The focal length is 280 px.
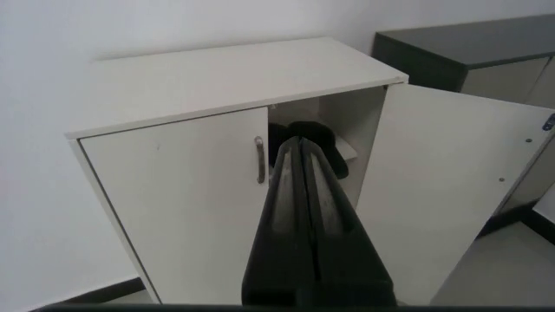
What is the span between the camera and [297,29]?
1.975 feet

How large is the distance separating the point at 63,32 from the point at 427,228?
2.514ft

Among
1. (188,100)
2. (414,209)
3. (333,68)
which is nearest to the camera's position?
(188,100)

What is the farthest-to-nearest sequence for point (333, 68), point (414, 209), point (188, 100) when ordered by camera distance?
1. point (414, 209)
2. point (333, 68)
3. point (188, 100)

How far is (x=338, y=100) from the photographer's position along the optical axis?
0.632m

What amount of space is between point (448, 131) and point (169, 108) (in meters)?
0.424

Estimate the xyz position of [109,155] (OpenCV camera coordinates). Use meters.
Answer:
(-0.192, -0.005, 0.326)

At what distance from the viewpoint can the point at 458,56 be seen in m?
0.525

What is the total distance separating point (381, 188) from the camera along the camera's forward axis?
1.887 ft

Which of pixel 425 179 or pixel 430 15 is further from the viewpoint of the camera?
pixel 430 15

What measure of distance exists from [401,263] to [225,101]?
59.8 centimetres

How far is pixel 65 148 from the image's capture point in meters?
0.567

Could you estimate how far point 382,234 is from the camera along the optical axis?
25.87 inches

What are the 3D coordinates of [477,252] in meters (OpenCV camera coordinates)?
(0.731, 0.339, 1.030)

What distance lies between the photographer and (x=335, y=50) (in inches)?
21.41

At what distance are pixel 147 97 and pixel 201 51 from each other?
209mm

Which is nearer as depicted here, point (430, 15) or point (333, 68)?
point (333, 68)

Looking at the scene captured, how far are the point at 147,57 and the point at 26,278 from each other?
655mm

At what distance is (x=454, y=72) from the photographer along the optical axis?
51.4 centimetres

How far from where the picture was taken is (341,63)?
482 mm

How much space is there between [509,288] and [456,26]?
0.869m

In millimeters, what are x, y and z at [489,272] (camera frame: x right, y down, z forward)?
(741, 393, 985)
